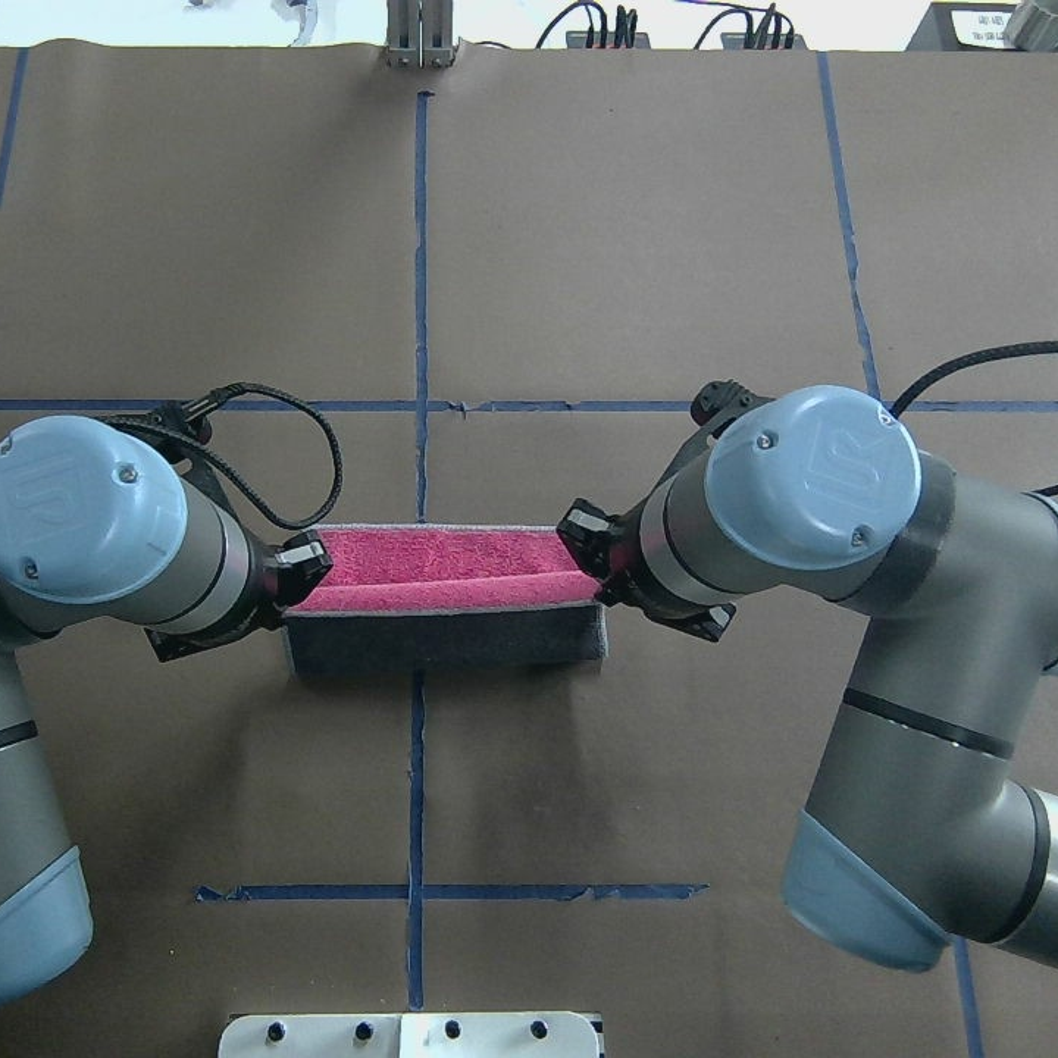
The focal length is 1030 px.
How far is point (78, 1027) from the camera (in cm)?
71.9
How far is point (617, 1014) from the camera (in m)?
0.729
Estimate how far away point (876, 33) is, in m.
1.192
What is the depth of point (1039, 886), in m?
0.438
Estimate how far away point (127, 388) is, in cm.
90.2
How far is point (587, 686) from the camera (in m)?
0.815
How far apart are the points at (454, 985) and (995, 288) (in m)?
0.767
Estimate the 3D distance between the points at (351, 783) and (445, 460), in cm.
28.0
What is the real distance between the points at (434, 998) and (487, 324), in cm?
55.7
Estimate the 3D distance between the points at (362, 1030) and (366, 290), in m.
0.608
